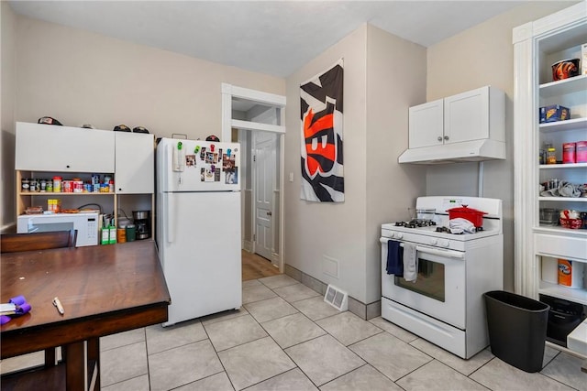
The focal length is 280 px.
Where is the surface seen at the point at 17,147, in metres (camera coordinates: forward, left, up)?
(2.26, 2.26, 0.39)

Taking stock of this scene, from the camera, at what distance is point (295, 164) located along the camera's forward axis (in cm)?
367

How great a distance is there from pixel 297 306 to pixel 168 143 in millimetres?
2033

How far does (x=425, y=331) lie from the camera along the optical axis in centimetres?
223

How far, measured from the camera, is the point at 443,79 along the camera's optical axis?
2891mm

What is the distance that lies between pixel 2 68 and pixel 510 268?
4580 mm

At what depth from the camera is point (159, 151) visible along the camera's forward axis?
2.62m

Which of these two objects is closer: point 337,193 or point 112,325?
point 112,325

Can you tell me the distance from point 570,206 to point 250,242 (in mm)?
4374

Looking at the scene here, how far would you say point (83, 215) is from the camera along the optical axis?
246 centimetres

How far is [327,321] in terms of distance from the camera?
2.55 meters

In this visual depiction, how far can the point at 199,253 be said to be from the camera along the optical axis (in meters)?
2.56

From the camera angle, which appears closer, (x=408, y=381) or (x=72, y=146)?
(x=408, y=381)

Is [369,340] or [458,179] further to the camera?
[458,179]

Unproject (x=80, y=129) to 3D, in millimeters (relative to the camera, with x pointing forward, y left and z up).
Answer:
(2490, 1930, 598)

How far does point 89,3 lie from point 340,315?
358cm

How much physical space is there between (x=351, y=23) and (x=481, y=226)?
2166mm

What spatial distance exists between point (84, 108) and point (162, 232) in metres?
1.54

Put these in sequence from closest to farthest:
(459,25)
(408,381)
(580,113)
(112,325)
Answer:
(112,325) < (408,381) < (580,113) < (459,25)

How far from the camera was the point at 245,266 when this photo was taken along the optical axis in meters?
4.34

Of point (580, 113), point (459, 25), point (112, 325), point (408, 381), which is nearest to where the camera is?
point (112, 325)

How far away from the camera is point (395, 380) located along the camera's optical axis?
1774mm

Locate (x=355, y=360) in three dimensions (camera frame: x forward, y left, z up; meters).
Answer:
(1.99, -0.45, -1.19)
